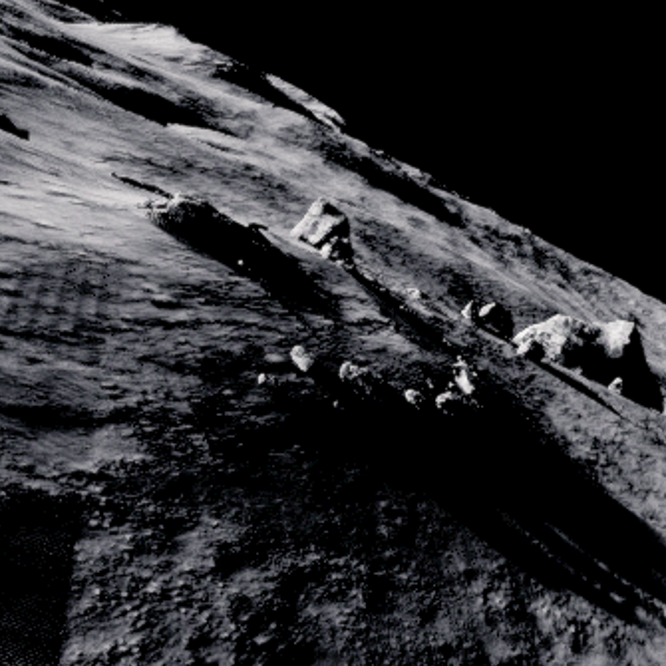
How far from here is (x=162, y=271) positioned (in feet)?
61.0

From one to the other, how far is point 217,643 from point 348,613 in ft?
9.16

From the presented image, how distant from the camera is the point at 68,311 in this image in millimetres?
14522

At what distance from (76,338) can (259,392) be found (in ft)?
13.7

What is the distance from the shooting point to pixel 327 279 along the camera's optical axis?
2709cm

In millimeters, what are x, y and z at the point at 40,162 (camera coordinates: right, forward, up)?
(-10643, 25133, 6136)

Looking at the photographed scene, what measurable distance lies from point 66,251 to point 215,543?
977 centimetres

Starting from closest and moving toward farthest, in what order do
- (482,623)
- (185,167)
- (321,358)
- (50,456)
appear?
(50,456) → (482,623) → (321,358) → (185,167)

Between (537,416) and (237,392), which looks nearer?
(237,392)

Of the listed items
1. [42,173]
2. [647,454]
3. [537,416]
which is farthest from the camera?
[647,454]

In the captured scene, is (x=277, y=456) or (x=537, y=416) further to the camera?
(x=537, y=416)

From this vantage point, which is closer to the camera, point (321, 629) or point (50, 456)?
point (321, 629)

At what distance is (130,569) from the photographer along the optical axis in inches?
338

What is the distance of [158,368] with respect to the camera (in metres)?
14.4

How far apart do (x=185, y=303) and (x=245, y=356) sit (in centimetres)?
238

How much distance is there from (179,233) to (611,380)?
45.0m

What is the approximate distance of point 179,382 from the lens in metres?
14.3

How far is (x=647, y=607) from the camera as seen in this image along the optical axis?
53.6ft

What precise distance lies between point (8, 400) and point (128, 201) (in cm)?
1492

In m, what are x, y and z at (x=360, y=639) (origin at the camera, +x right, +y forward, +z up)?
(0.46, 9.70, -4.89)

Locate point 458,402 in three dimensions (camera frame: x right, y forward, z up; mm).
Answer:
(3974, 19584, -2243)

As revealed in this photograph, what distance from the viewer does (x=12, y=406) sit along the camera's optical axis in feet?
34.7

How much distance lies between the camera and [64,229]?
18.1 meters
